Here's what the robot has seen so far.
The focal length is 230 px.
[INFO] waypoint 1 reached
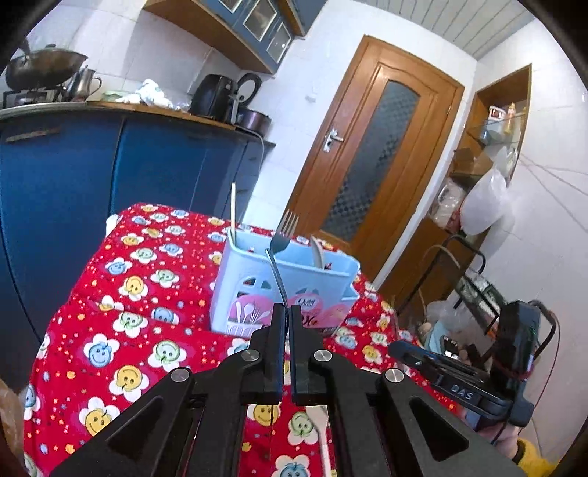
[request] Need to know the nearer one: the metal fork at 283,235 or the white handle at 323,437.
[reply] The white handle
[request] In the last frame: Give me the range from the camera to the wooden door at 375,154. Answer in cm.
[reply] 138.5 centimetres
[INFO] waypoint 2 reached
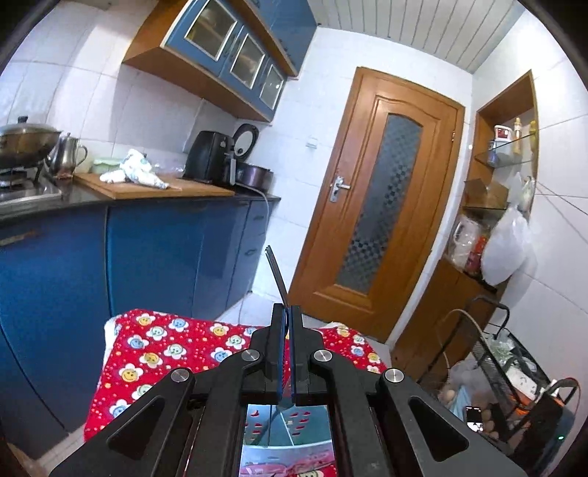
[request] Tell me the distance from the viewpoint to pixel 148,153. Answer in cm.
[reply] 93.7 centimetres
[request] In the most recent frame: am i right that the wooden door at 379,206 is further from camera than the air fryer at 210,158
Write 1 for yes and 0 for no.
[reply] 1
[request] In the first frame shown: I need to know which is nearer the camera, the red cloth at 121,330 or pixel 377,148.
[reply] The red cloth at 121,330
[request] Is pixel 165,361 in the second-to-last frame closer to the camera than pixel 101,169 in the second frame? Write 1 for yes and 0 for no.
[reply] 1
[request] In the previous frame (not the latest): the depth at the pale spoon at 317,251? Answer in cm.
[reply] 29.3 centimetres
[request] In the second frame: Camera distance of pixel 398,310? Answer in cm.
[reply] 148.0 centimetres
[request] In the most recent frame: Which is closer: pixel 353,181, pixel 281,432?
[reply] Pixel 281,432
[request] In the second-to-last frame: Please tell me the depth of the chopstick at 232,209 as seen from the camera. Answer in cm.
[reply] 24.7 centimetres
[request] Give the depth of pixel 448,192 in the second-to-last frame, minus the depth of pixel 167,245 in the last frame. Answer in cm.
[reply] 41.0 centimetres
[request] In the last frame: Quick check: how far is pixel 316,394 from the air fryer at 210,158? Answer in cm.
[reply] 116.4 centimetres
